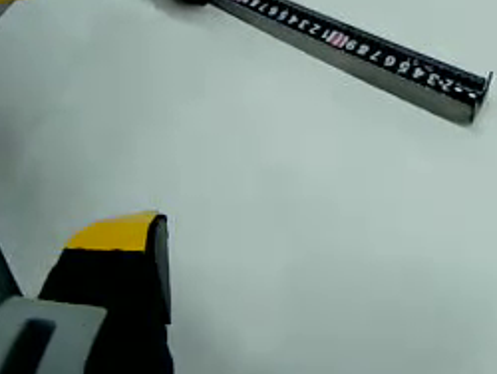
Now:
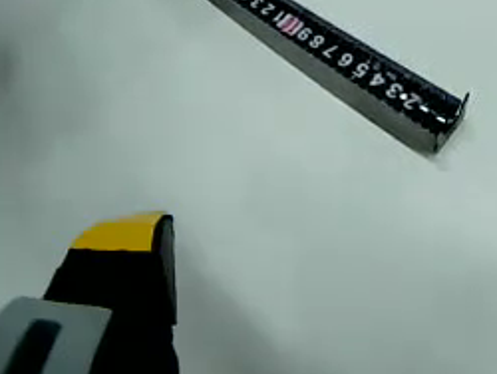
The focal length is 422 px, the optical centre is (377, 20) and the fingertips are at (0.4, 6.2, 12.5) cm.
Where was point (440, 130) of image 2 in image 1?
[474, 102]
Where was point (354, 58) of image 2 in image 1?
[396, 59]
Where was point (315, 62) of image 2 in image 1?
[364, 66]
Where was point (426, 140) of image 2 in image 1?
[463, 113]
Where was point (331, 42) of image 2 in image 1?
[374, 49]
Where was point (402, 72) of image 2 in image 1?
[436, 64]
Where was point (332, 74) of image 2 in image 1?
[381, 73]
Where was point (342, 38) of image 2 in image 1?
[383, 44]
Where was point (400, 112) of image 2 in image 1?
[442, 94]
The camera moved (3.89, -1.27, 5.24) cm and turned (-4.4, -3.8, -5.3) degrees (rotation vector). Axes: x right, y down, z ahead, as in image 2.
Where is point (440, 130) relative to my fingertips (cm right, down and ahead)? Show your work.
Same point in image 1: (474, 102)
Lens distortion: small
With the camera's turn undone = (474, 102) rotated by (4.4, 3.8, 5.3) degrees = (496, 80)
Parallax in x = 496 − 440 = 56 px
Pixels from centre = 496 − 377 = 119 px
Depth = (focal length × move right − pixels from centre × move ahead) / parallax = (422 × 3.89 − 119 × 5.24) / 56 = (1641.58 − 623.56) / 56 = 1018.02 / 56 = 18.2 cm
Right of the camera ≈ 2.8 cm
Down from the camera ≈ 4.9 cm
Offset = (right, down, depth) − fingertips = (2.8, 4.9, 18.2) − (0.4, 6.2, 12.5) = (2.4, -1.3, 5.7) cm
If I closed now, would that point be between the fingertips? no
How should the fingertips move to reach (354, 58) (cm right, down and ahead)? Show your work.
Same point in image 1: (396, 59)
Lens distortion: small
With the camera's turn undone = (396, 59) rotated by (4.4, 3.8, 5.3) degrees = (422, 30)
Parallax in x = 422 − 354 = 68 px
Pixels from centre = 422 − 377 = 45 px
Depth = (focal length × move right − pixels from centre × move ahead) / parallax = (422 × 3.89 − 45 × 5.24) / 68 = (1641.58 − 235.8) / 68 = 1405.78 / 68 = 20.7 cm
Right of the camera = (x − centre x) × depth / focal length = (354 − 377) × 20.7 / 422 = -1.1 cm
Down from the camera = (y − centre y) × depth / focal length = (58 − 20) × 20.7 / 422 = 1.9 cm
Offset = (right, down, depth) − fingertips = (-1.1, 1.9, 20.7) − (0.4, 6.2, 12.5) = (-1.5, -4.3, 8.2) cm
If I closed now, would that point be between the fingertips? no
